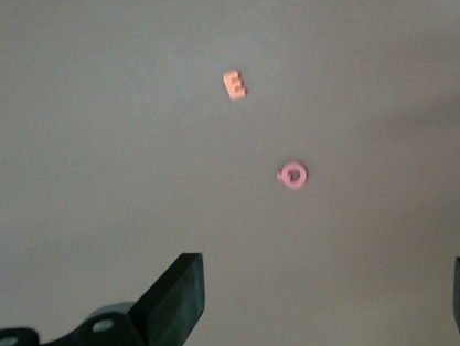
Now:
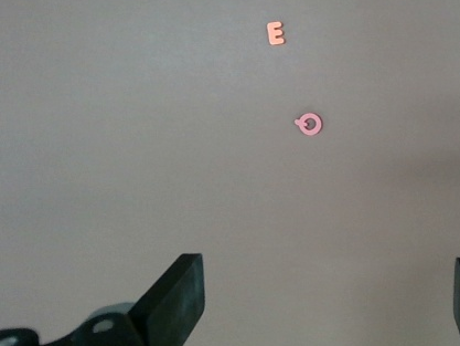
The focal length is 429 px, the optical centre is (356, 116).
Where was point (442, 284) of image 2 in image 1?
out of view
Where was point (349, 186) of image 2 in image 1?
[350, 232]
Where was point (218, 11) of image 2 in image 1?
[166, 73]
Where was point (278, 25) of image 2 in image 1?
[235, 76]
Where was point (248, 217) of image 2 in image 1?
[249, 286]
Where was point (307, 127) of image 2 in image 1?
[291, 179]
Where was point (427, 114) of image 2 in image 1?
[420, 138]
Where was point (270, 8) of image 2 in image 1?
[223, 58]
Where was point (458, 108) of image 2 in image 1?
[452, 125]
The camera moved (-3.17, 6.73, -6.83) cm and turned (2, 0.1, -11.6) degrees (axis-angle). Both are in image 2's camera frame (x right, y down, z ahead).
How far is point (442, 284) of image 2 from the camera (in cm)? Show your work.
In image 1: out of view, so can't triangulate
Depth by eye ≈ 66.4 cm
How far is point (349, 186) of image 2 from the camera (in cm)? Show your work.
In image 1: (350, 232)
Lens distortion: small
With the camera's turn undone = (350, 232) rotated by (-2, -0.1, 11.6) degrees = (324, 244)
Shift in y = 244 − 186 = 58 px
Pixels from centre = 244 − 116 = 128 px
Depth = (focal length × move down − pixels from centre × move ahead) ÷ shift = (429 × 6.73 − 128 × (-6.83)) ÷ 58 = (2887.17 − (-874.24)) ÷ 58 = 3761.41 ÷ 58 = 64.9 cm
